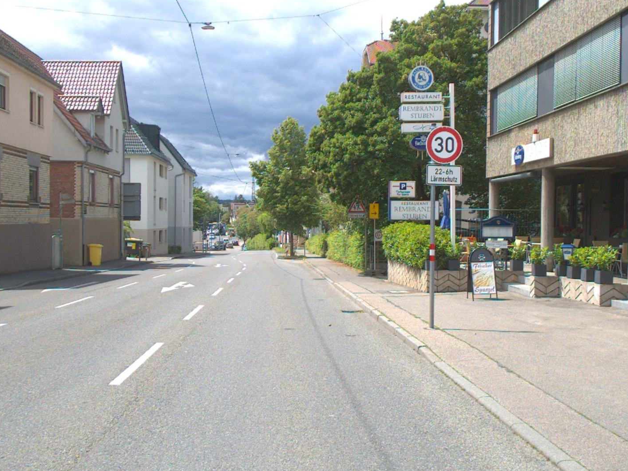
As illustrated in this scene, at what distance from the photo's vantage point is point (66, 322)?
12746 millimetres

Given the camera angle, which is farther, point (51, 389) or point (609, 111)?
point (609, 111)

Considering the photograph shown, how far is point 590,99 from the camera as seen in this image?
58.1 feet

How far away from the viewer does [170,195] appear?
7464 cm

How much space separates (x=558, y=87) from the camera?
791 inches

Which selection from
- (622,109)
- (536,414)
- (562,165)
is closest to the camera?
(536,414)

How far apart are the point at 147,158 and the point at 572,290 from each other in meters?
46.0

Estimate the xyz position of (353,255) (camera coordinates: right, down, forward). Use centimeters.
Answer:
(196, 93, 3542)

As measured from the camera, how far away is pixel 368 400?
22.5 feet

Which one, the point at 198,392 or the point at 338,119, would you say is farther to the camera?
the point at 338,119

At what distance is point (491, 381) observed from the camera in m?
7.83

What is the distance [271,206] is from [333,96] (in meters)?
28.9

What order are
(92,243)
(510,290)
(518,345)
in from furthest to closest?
(92,243), (510,290), (518,345)

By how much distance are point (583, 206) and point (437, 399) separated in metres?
19.1

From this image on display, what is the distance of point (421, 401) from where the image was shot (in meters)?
7.12

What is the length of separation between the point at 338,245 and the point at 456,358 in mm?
36039

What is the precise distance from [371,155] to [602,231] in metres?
9.42

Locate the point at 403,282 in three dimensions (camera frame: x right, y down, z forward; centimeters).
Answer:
(292, 149, 2348)

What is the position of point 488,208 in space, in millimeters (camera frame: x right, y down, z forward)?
(7579, -1104, 31236)

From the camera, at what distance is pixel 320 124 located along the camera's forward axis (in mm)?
31046

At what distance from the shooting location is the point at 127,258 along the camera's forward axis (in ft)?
152

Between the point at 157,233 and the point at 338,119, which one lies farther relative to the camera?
the point at 157,233

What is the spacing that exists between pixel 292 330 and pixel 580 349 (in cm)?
479
